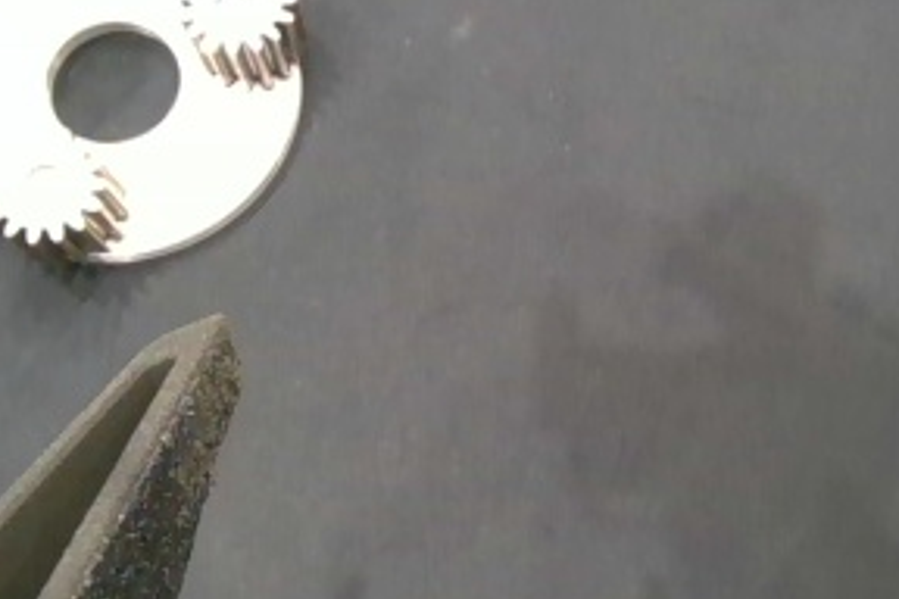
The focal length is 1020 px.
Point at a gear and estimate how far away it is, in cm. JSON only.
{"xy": [248, 7], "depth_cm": 37.1}
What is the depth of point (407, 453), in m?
0.36
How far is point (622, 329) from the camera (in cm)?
37.6
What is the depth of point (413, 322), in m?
0.37
